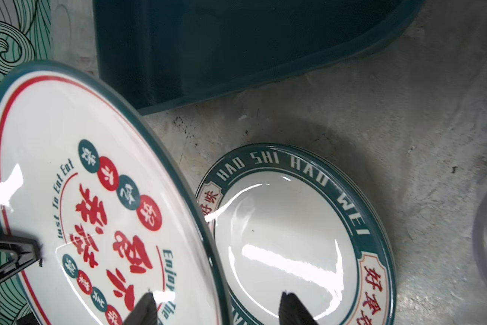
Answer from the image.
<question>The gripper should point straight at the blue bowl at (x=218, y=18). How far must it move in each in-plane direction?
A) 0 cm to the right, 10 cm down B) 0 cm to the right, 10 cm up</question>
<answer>B</answer>
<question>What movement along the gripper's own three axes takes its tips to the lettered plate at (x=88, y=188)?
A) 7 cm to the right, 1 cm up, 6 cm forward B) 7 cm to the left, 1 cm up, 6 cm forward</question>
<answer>B</answer>
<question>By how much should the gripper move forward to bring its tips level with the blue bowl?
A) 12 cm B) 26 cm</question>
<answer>B</answer>
